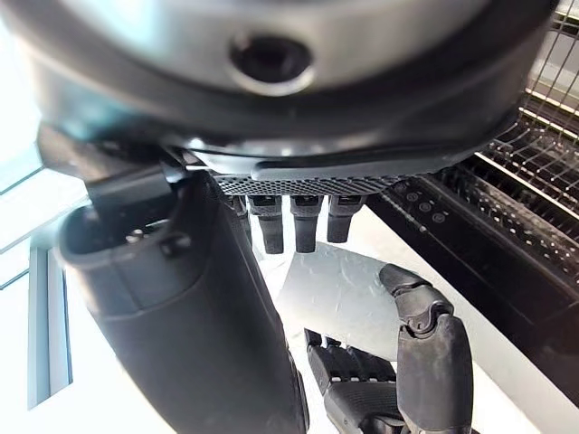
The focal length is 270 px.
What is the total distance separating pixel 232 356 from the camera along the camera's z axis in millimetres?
67

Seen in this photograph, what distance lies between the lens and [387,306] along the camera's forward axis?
15.6 cm

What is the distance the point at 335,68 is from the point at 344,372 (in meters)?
0.203

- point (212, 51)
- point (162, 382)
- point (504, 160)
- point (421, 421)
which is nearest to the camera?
point (212, 51)

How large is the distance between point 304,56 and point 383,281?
13.6cm

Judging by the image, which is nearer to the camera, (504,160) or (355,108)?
(355,108)

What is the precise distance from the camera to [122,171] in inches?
1.97

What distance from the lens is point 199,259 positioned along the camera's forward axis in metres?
0.057

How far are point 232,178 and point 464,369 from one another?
123 mm

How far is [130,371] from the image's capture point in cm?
6.0

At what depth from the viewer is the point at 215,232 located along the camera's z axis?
61 millimetres

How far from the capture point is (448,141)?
5.3 centimetres

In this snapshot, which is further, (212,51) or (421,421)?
(421,421)

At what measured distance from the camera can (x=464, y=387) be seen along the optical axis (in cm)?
11.3

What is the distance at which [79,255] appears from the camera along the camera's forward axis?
5.1 cm

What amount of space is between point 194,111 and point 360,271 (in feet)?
0.458

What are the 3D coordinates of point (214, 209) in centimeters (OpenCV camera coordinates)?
(-1.7, -0.4, 6.1)

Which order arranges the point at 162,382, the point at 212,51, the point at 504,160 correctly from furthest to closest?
the point at 504,160 > the point at 162,382 > the point at 212,51

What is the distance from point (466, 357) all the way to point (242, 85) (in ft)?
0.454

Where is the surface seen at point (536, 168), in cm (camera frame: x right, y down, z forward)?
(33.7, -8.1, 37.0)

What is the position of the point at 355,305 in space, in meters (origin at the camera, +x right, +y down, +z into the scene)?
(0.040, 0.047, 0.163)

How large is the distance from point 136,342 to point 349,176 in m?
0.060

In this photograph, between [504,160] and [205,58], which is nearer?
[205,58]
